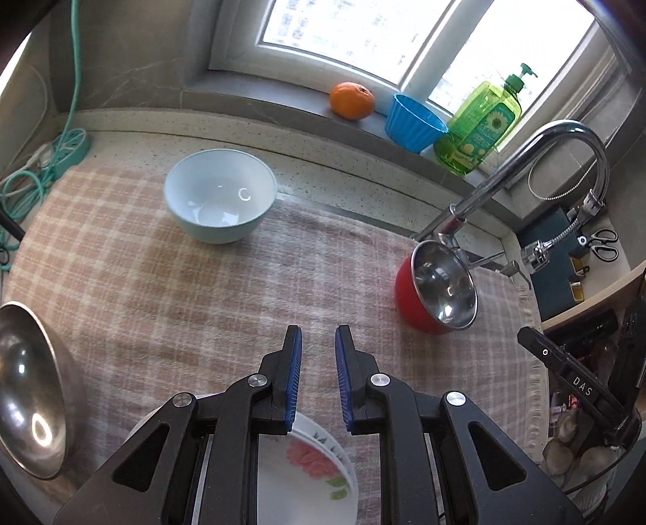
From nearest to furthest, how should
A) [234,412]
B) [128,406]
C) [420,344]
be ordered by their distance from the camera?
[234,412]
[128,406]
[420,344]

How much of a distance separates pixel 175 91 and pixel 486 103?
52.5cm

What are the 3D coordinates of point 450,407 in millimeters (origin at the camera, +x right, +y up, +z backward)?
(41, -43, -61)

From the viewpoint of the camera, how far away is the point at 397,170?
40.6cm

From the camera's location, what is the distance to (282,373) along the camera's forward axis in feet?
0.273

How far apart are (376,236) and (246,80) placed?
1.175 feet

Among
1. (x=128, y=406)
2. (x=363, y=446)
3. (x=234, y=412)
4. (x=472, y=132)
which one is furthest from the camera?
(x=472, y=132)

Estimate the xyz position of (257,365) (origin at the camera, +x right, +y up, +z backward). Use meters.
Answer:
(-0.054, -0.086, -0.204)

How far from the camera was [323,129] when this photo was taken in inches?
14.12

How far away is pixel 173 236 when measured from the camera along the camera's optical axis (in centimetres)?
22.9

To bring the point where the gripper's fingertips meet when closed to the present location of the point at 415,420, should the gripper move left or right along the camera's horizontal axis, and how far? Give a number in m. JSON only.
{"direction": "right", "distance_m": 0.028}

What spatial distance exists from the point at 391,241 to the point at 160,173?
1.155 ft

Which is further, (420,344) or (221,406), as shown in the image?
(420,344)

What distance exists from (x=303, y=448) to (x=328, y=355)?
9.8cm

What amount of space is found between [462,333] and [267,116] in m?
0.442

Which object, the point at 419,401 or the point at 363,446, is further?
the point at 363,446

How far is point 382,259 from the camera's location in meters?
0.311

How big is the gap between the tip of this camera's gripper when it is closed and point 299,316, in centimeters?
10.9

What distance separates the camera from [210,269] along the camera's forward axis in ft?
0.748

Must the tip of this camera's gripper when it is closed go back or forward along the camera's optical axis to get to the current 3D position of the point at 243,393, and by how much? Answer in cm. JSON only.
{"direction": "back", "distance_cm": 6.0}

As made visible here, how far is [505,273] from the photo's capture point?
428 millimetres

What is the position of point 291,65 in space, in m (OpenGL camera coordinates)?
(-0.050, 0.372, -0.340)

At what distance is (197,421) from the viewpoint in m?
0.061

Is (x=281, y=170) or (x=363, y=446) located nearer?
(x=363, y=446)

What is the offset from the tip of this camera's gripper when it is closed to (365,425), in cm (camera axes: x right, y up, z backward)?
(1.5, -1.4, 6.5)

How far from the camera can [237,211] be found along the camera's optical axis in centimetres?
25.1

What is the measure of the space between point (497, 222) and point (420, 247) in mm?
409
